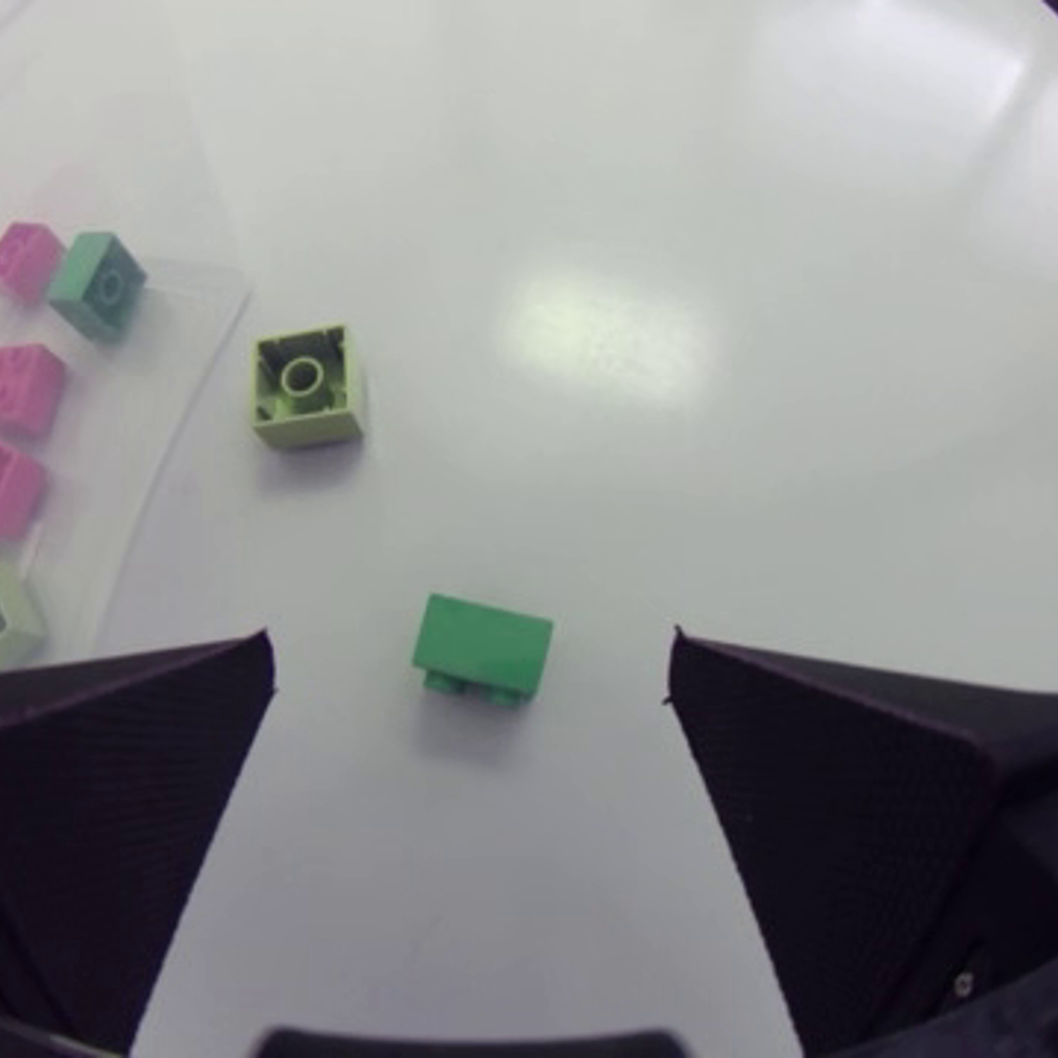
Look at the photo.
Check the length of the loose green brick. Report lengths in millimetres. Reply in plain English. -> Based on the photo, the length of the loose green brick is estimated at 31 mm.
the loose green brick how wide
Report lengths in millimetres. Reply in plain English. -> A grasp on the loose green brick requires a jaw opening of about 22 mm.
